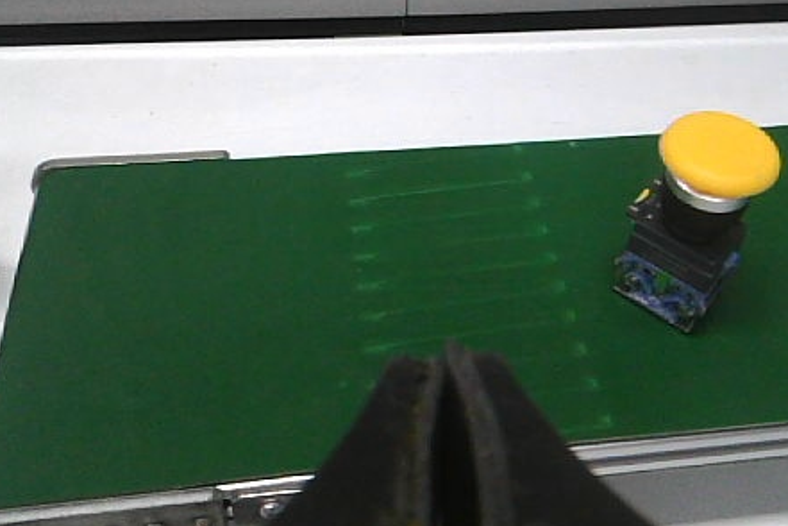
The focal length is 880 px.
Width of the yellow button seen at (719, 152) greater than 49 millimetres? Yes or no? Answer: no
